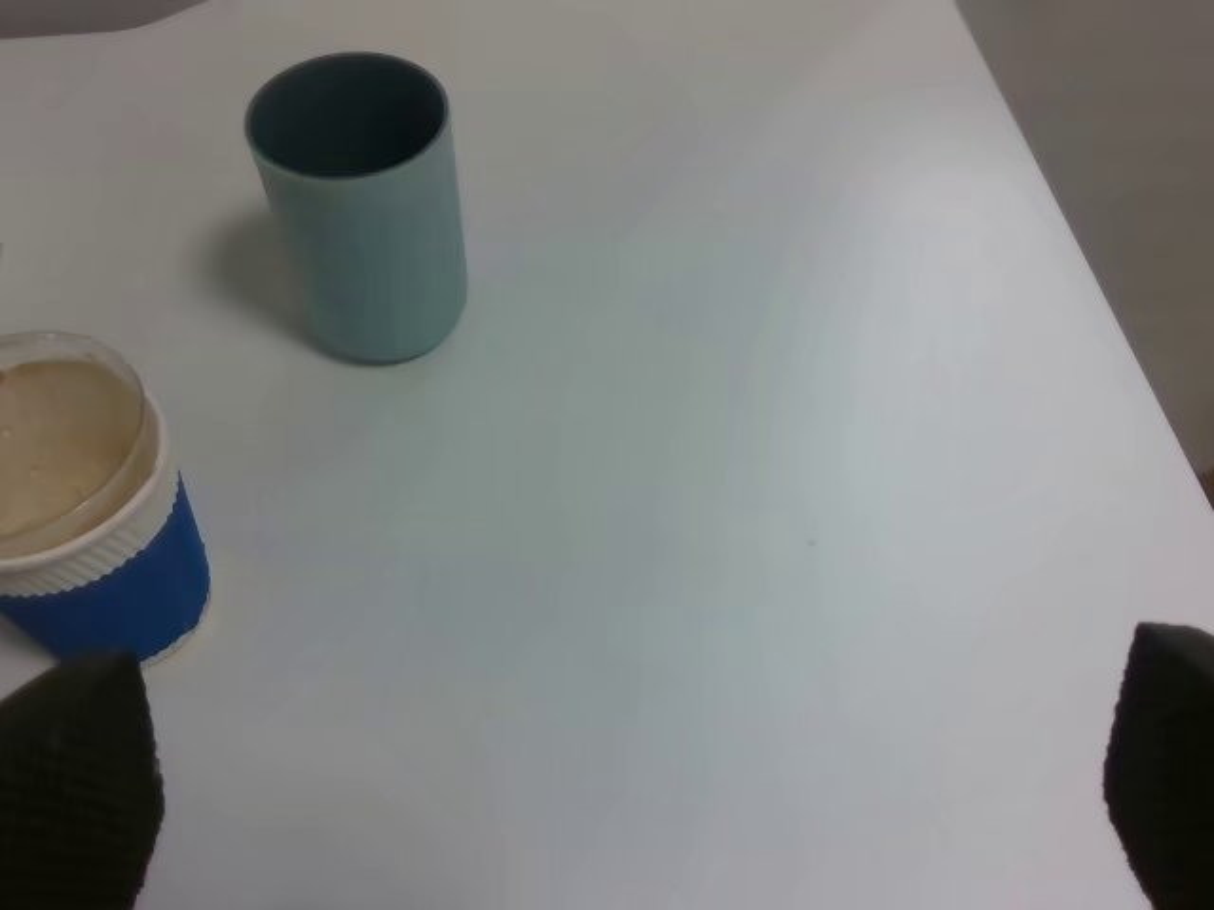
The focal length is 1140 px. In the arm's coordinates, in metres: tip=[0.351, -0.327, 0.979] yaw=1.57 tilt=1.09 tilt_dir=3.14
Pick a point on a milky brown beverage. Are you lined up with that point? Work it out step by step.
Milky brown beverage: pixel (59, 446)
Spot straight below the gripper: below the picture
Offset right in the picture ≈ -0.158 m
Offset up in the picture ≈ 0.161 m
Picture right, in the arm's axes = (cos(yaw), sin(yaw)) = (cos(1.57), sin(1.57)) = (0.001, 1.000)
Picture up, in the arm's axes = (-sin(yaw), cos(yaw)) = (-1.000, 0.001)
Move = offset right × picture right + offset up × picture up = -0.158 × (0.001, 1.000) + 0.161 × (-1.000, 0.001) = (-0.161, -0.158) m
New position = tip + move = (0.351, -0.327) + (-0.161, -0.158) = (0.190, -0.485) m
Distance to move = √((-0.161)² + (-0.158)²) = 0.226 m
Lined up (within 0.02 m)? 0.226 ≥ 0.02, so no
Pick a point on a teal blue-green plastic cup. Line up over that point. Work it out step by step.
Teal blue-green plastic cup: pixel (363, 205)
Spot straight below the gripper: below the picture
Offset right in the picture ≈ -0.082 m
Offset up in the picture ≈ 0.255 m
Picture right, in the arm's axes = (cos(yaw), sin(yaw)) = (cos(1.57), sin(1.57)) = (0.001, 1.000)
Picture up, in the arm's axes = (-sin(yaw), cos(yaw)) = (-1.000, 0.001)
Move = offset right × picture right + offset up × picture up = -0.082 × (0.001, 1.000) + 0.255 × (-1.000, 0.001) = (-0.255, -0.082) m
New position = tip + move = (0.351, -0.327) + (-0.255, -0.082) = (0.096, -0.409) m
Distance to move = √((-0.255)² + (-0.082)²) = 0.268 m
Lined up to begin with (within 0.02 m)? 0.268 ≥ 0.02, so no
